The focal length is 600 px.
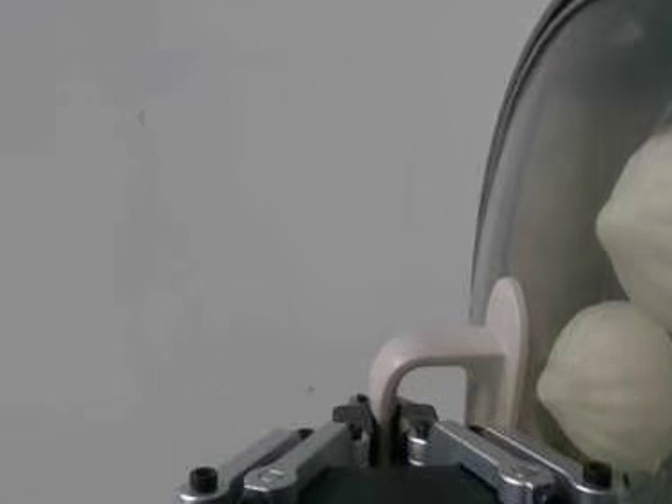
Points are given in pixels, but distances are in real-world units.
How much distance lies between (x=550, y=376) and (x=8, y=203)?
44.5 centimetres

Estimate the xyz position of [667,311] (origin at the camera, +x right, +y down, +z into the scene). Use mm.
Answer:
(128, 23, 224)

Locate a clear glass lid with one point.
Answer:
(562,132)

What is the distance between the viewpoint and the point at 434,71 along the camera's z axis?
482 millimetres

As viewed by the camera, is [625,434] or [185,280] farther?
[185,280]

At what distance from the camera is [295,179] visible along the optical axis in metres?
0.490

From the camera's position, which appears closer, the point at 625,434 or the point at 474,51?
the point at 625,434

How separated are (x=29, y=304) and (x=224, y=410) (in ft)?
0.614

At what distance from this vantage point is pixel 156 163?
0.493 m

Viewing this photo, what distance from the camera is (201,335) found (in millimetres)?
501

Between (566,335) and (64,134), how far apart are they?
16.44 inches

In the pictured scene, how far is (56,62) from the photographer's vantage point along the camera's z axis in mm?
490

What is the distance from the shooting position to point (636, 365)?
0.805 feet

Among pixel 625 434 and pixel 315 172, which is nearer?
pixel 625 434

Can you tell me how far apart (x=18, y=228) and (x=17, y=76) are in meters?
0.123

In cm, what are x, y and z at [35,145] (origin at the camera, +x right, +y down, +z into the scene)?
(-24.7, -8.7, 49.5)

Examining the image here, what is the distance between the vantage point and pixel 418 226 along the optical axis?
490 mm

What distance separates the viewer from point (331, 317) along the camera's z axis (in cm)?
49.7
